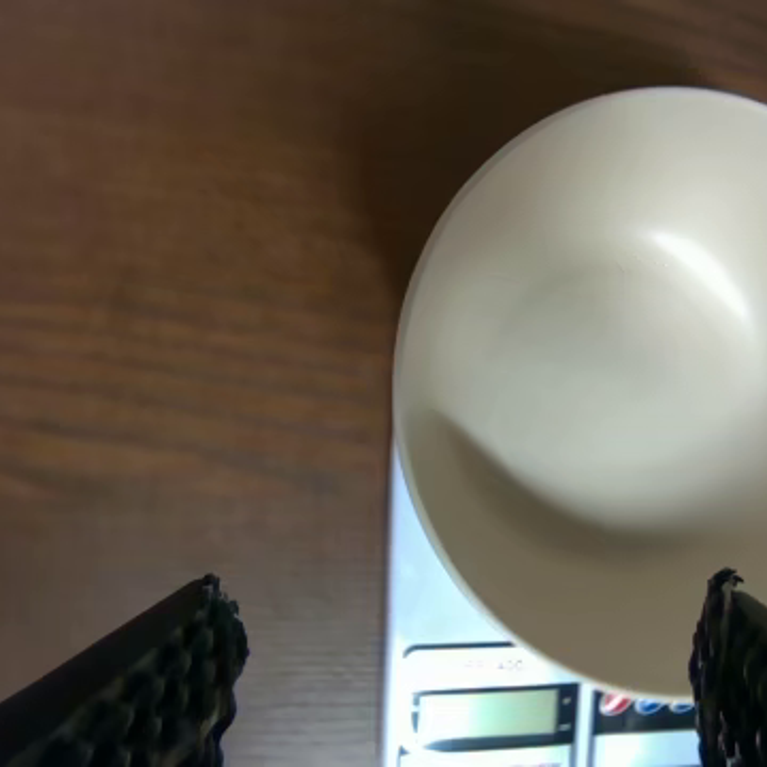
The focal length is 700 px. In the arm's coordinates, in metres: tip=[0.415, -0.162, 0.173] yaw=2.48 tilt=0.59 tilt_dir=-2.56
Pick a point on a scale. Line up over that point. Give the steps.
Scale: at (484, 710)
Where the gripper would land: (374, 513)
Offset right in the image ≈ 0.040 m
Offset up in the image ≈ -0.071 m
Image right, in the arm's axes = (cos(yaw), sin(yaw)) = (cos(2.48), sin(2.48)) = (-0.789, 0.614)
Image up, in the arm's axes = (-sin(yaw), cos(yaw)) = (-0.614, -0.789)
Move = offset right · image right + offset up · image up = 0.040 · (-0.789, 0.614) + (-0.071) · (-0.614, -0.789) = (0.012, 0.081) m
New position = tip + move = (0.415, -0.162) + (0.012, 0.081) = (0.427, -0.081) m
Length of the move = √(0.012² + 0.081²) = 0.082 m
Lined up before moving (within 0.02 m)? 0.082 ≥ 0.02, so no
